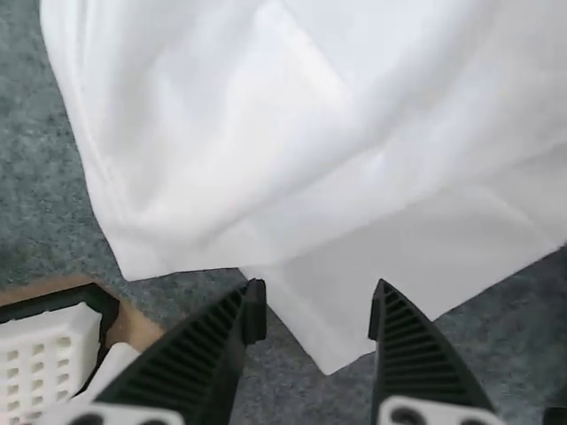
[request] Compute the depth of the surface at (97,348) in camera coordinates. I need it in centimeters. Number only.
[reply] 16.7
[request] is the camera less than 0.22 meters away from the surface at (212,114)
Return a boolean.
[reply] True
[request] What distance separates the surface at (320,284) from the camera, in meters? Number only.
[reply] 0.161
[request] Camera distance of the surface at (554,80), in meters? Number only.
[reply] 0.130
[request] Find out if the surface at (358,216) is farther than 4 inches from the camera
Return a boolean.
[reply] True
